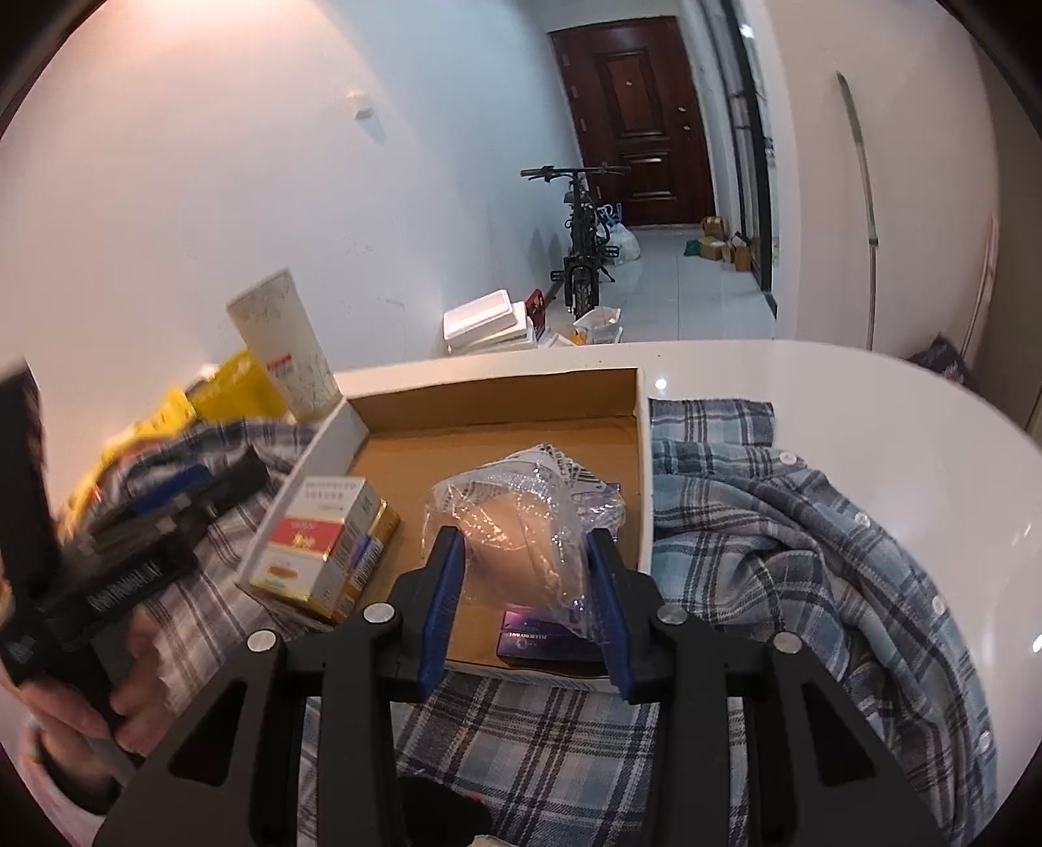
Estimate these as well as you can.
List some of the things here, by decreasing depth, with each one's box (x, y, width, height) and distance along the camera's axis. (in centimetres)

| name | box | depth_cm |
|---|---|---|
| white plastic bag | [609, 223, 32, 42] | 256.6 |
| black bicycle | [521, 164, 109, 154] | 218.6 |
| yellow plastic bag | [189, 351, 98, 72] | 38.2 |
| white cylindrical container | [227, 270, 115, 152] | 33.7 |
| open cardboard box | [236, 368, 417, 322] | 31.4 |
| white box | [251, 476, 129, 144] | 19.3 |
| purple box | [497, 607, 106, 56] | 15.5 |

